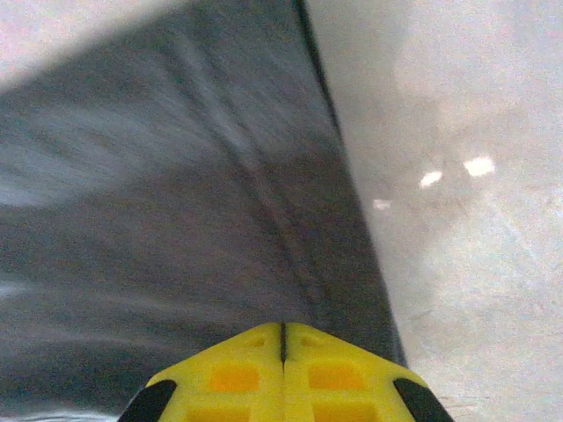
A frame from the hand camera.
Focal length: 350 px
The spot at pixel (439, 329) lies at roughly 112mm from the camera.
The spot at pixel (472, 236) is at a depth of 94mm.
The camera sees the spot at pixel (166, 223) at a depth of 103mm.
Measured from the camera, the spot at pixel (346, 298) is 110mm away.
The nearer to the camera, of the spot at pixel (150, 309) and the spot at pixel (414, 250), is the spot at pixel (414, 250).
